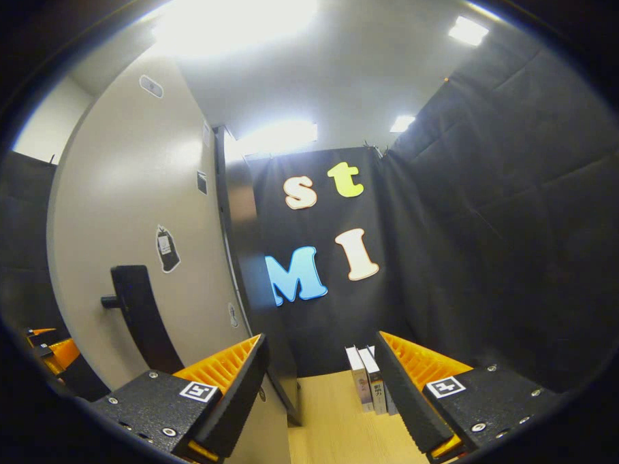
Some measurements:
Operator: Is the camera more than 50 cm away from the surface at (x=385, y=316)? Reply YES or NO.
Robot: YES.
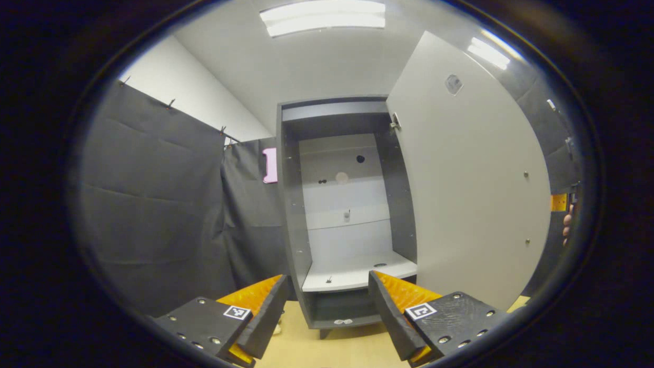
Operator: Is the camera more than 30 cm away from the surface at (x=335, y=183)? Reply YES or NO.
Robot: YES.
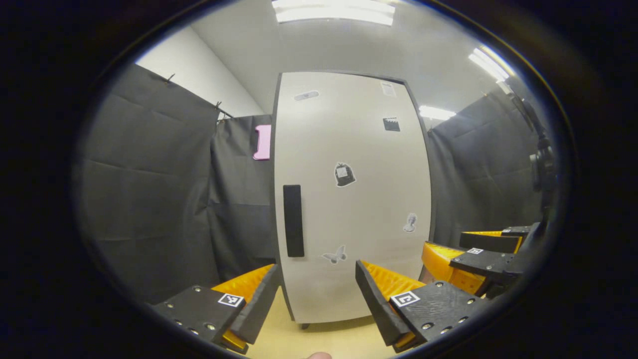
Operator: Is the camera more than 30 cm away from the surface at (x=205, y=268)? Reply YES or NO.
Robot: YES.
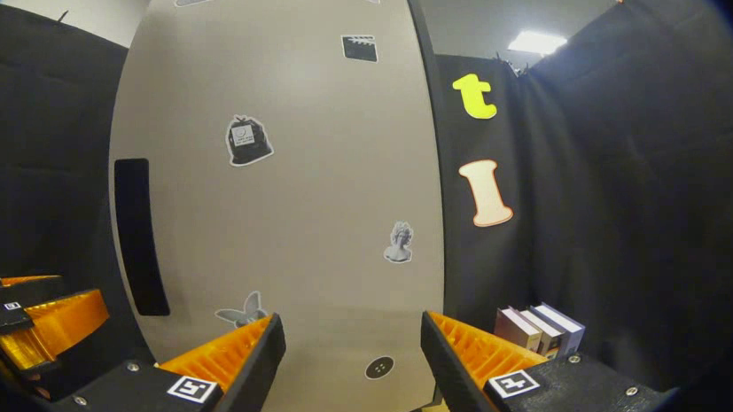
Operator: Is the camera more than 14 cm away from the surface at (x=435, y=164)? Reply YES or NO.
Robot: YES.
